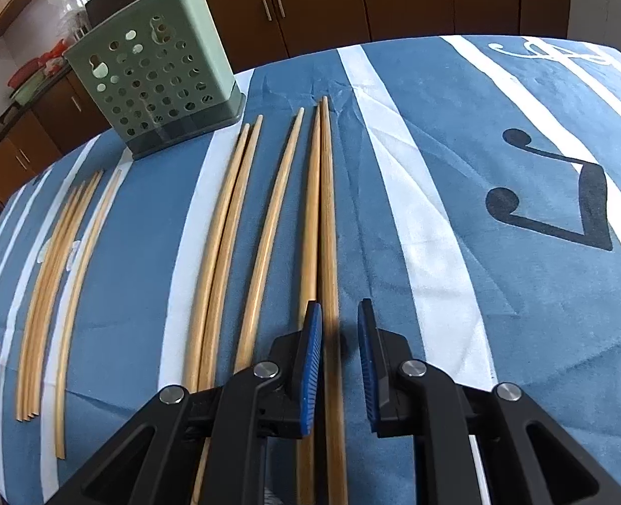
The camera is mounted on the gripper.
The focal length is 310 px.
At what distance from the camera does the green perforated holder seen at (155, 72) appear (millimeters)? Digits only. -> 206
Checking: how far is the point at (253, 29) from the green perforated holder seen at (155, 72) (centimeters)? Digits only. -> 118.5
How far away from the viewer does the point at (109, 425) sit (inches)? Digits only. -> 5.1
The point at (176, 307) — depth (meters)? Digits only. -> 0.163
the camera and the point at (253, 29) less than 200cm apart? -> yes
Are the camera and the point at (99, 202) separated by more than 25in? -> no
